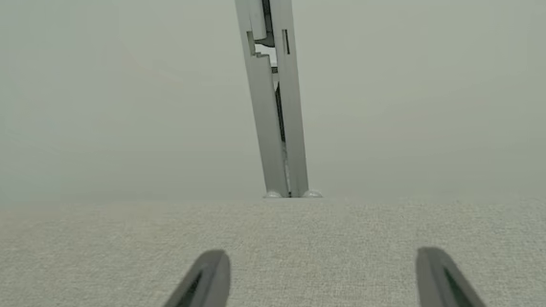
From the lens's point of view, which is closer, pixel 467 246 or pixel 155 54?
pixel 467 246

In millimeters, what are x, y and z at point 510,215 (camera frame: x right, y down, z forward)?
(214, 55, 407)

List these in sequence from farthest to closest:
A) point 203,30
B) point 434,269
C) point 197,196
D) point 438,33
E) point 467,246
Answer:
point 197,196
point 203,30
point 438,33
point 467,246
point 434,269

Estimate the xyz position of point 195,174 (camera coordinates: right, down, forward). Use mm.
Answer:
(-134, 39, 849)

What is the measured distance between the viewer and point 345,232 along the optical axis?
0.405m

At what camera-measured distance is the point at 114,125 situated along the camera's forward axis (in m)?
0.846

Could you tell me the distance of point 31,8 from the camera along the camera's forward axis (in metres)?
0.801

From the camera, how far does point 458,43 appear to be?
67.8 centimetres

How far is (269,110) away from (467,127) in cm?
31.0

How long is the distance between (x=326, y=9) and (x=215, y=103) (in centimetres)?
22.9

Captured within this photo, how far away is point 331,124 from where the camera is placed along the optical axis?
0.762 meters

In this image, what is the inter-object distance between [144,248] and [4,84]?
599 millimetres

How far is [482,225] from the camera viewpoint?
396 mm

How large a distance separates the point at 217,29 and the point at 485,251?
1.749ft

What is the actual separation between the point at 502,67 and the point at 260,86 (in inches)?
14.14

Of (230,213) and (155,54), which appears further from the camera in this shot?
(155,54)

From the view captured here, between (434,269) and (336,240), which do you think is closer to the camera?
(434,269)

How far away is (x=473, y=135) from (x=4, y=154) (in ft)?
2.746

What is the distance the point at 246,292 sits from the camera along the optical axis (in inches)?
13.20

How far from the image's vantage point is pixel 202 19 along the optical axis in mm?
748

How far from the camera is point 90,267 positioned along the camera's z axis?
0.400 metres

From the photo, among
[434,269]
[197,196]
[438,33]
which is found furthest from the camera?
[197,196]

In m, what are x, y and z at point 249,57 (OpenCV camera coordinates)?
(-0.033, -0.144, 0.755)
